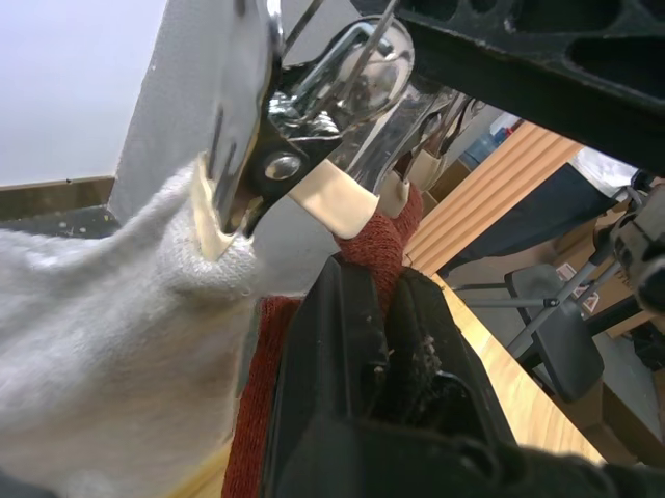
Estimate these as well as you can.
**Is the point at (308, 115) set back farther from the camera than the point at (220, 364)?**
no

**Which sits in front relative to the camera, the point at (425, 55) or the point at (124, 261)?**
point at (425, 55)

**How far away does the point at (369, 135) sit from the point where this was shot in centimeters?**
8.1

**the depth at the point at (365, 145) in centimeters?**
8.3

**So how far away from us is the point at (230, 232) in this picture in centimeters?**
7.2

